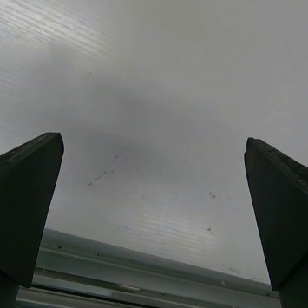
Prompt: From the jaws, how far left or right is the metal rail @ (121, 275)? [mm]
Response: Left: 40 mm.

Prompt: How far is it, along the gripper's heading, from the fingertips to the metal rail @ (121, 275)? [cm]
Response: 0.7 cm.

